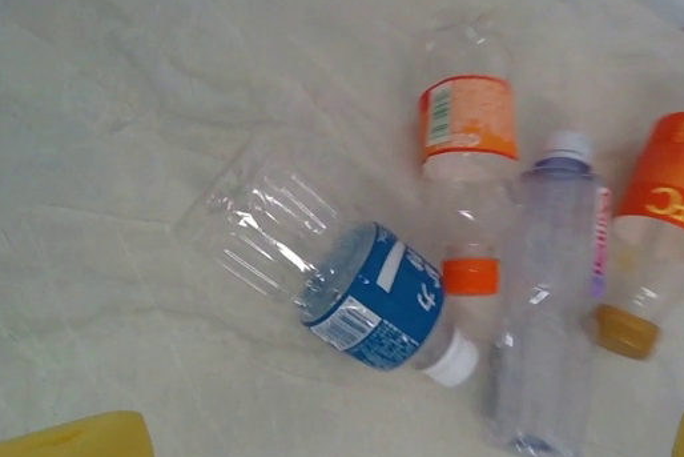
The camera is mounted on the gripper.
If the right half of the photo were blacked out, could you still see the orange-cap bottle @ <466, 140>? No.
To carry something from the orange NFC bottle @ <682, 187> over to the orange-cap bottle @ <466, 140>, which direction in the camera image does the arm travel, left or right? Left.
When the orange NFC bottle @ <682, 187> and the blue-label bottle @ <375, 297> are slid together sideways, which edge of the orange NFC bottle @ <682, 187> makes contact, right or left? Left.
